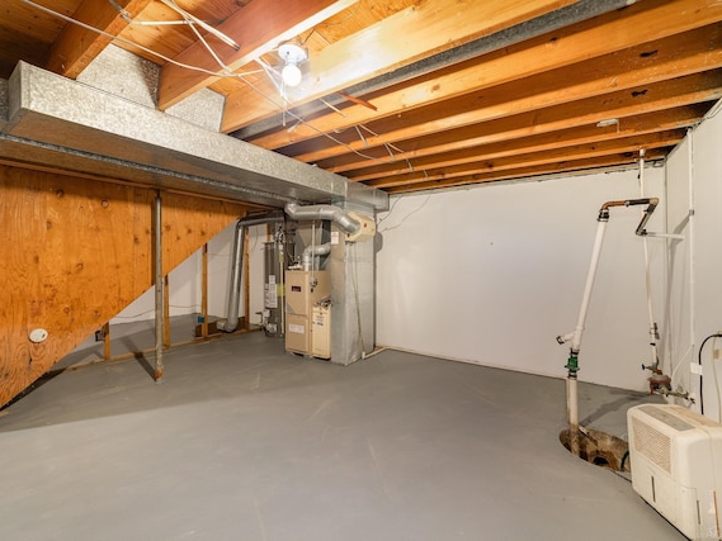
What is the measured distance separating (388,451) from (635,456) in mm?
1260

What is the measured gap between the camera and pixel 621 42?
1.27m

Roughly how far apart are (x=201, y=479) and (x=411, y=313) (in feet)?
9.43

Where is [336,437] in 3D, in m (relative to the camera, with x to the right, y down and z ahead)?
(-0.16, 1.11, 2.03)

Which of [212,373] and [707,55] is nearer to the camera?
[707,55]

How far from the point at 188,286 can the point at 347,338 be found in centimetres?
437

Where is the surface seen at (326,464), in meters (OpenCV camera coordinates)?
(-0.20, 1.12, 1.76)

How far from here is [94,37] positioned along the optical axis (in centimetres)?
121

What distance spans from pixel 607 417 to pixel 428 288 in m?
2.06

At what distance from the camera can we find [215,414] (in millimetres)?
2350

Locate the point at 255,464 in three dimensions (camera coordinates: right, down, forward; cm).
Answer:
(-61, 112, 177)

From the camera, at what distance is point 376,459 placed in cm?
181

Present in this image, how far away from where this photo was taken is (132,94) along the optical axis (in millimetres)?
1649

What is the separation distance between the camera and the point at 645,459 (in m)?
1.45

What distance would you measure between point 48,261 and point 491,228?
13.9ft

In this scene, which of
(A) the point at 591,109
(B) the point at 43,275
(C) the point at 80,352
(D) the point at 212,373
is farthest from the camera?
(C) the point at 80,352

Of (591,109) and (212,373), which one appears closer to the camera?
(591,109)

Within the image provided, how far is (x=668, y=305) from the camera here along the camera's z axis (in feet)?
8.51

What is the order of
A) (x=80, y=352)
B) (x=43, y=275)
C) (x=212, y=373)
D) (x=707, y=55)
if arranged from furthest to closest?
(x=80, y=352) → (x=212, y=373) → (x=43, y=275) → (x=707, y=55)

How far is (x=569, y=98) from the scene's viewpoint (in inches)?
65.4

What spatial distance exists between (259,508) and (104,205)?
3021mm

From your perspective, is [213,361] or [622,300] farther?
[213,361]

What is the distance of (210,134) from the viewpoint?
2.01 meters
